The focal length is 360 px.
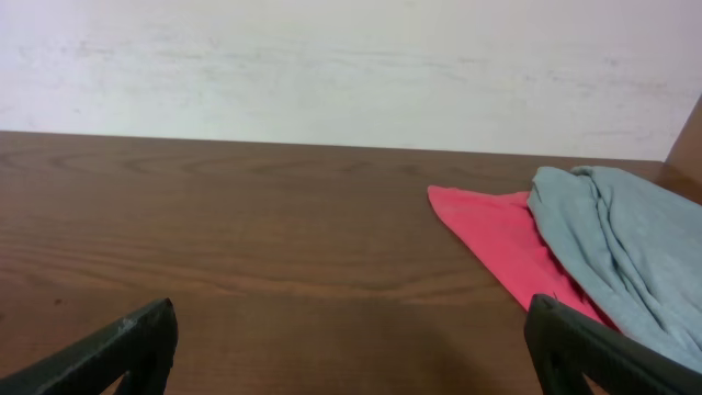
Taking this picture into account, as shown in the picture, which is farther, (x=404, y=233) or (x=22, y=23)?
(x=22, y=23)

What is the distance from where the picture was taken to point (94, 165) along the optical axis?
517mm

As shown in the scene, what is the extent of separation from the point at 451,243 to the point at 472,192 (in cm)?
10.8

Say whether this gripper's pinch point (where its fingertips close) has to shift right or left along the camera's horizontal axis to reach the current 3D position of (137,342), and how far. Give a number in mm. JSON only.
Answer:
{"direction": "left", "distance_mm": 47}

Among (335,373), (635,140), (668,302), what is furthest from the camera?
(635,140)

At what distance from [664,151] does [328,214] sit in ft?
1.96

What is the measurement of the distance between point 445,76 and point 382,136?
0.451 ft

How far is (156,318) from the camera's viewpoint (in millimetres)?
86

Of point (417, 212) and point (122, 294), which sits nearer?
point (122, 294)

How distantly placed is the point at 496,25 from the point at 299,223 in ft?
1.31

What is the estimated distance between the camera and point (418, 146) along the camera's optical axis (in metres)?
0.61

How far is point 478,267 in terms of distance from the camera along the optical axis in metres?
0.36

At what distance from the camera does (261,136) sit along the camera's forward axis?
0.61m

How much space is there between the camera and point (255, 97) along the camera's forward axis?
574 millimetres

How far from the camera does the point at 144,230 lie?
1.281 ft

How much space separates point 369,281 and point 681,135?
61.2cm

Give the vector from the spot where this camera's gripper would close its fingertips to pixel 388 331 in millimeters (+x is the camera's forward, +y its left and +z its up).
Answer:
(198, -34, -77)

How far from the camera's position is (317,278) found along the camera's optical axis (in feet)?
1.12

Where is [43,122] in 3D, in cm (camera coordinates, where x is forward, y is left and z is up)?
(61.1, 52.8, 12.8)

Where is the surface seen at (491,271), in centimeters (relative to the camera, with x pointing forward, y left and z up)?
(35.5, -14.4, -7.6)

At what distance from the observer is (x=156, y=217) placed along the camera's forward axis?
16.20 inches

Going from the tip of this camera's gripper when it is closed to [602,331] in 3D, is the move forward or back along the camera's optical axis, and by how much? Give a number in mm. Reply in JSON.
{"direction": "back", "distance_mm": 23}

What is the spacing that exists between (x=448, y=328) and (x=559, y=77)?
0.46 meters

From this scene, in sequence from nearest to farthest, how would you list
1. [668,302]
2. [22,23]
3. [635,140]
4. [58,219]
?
[668,302], [58,219], [22,23], [635,140]

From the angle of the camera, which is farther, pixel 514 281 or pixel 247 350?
pixel 514 281

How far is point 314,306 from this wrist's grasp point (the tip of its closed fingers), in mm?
227

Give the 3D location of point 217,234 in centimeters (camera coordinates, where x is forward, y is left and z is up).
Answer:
(39.0, 14.3, -4.2)
